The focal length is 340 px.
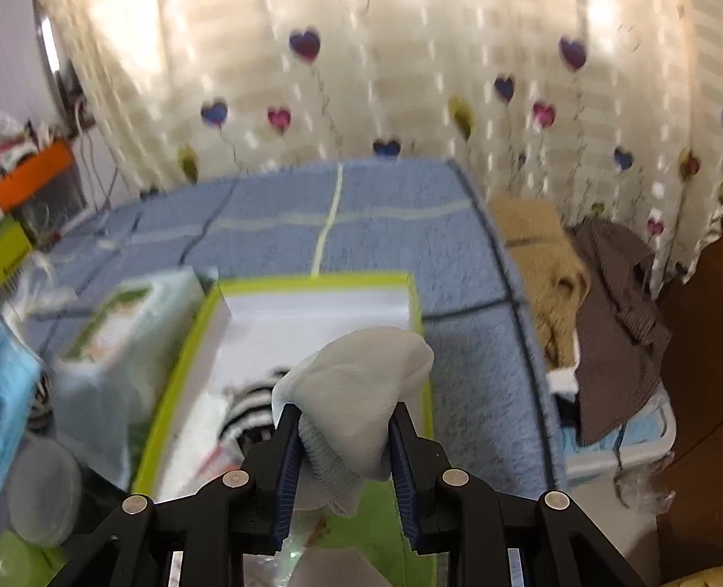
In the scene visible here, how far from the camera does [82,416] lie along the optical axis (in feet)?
0.466

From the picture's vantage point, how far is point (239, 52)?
42.7 cm

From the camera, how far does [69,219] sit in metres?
0.609

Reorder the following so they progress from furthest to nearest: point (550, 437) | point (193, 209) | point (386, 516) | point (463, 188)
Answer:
point (193, 209) > point (463, 188) > point (550, 437) > point (386, 516)

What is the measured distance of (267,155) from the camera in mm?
536

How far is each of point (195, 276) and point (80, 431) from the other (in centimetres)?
14.3

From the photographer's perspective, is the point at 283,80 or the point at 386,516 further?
the point at 283,80

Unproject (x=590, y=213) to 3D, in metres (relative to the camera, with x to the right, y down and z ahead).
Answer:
(0.503, -0.187, 0.609)

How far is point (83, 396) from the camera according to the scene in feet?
0.469

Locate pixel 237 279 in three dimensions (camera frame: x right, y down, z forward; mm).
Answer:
(-117, -14, 307)

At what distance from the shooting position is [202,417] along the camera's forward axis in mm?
164

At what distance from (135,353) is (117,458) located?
0.065m

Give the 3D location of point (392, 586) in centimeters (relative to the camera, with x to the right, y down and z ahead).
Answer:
(1.4, 11.3, 9.5)

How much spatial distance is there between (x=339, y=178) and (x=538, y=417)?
394 mm

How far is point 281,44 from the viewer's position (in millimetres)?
444

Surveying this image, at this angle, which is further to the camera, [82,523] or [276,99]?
[276,99]

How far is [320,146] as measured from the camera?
573 mm

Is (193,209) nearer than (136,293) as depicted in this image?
No

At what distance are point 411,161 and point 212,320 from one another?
37.2 cm

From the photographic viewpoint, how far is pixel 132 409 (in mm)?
150

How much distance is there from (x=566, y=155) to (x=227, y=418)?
686mm

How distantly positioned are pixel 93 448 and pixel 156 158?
0.573 meters

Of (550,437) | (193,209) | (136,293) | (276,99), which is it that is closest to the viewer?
(550,437)
